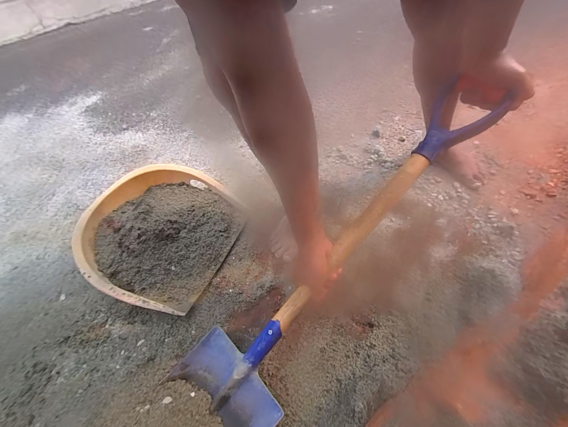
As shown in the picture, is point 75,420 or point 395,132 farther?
point 395,132

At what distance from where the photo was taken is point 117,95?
1408 millimetres

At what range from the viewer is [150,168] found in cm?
77.7

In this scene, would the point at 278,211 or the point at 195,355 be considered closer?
the point at 195,355

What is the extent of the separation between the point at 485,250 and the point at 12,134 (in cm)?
207.7

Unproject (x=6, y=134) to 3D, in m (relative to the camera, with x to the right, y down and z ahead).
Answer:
(-1.419, -0.405, 1.255)

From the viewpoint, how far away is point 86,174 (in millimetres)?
1015

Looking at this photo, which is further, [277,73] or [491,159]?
[491,159]

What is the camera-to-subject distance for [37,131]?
4.111 feet

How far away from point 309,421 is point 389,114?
3.639 feet

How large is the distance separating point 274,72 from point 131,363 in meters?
0.704

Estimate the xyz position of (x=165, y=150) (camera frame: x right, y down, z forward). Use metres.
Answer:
(-0.517, -0.277, 1.074)

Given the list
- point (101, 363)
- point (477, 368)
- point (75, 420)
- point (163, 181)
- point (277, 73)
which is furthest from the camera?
point (163, 181)

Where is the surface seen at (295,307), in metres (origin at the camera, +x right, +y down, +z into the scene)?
(0.022, 0.182, 0.477)

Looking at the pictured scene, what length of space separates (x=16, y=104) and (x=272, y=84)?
193.0 cm

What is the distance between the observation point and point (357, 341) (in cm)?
59.1

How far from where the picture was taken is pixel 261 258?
73.3 centimetres

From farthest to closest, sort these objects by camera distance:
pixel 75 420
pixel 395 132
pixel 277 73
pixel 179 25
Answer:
pixel 179 25
pixel 395 132
pixel 75 420
pixel 277 73

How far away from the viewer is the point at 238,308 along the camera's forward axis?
2.146 feet

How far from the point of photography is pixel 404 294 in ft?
2.132

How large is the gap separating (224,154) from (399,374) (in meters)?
0.915

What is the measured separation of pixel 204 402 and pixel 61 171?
3.599 feet

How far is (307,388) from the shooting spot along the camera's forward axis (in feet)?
1.791
